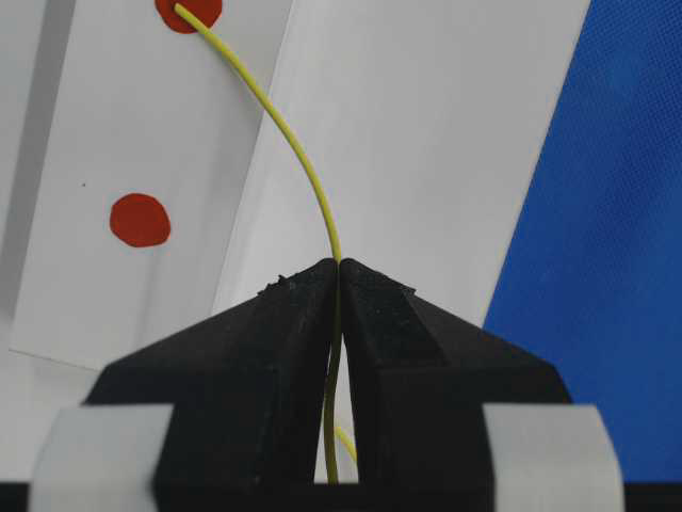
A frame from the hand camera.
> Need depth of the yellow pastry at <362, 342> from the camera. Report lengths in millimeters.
Not in frame
> Find the real distance, not the image one, between the point at <342, 494> and the point at <42, 366>. Report lengths in millimeters.
177
> From this vantage point, how far off is the smaller white strip at <140, 181>, in millimeters?
190
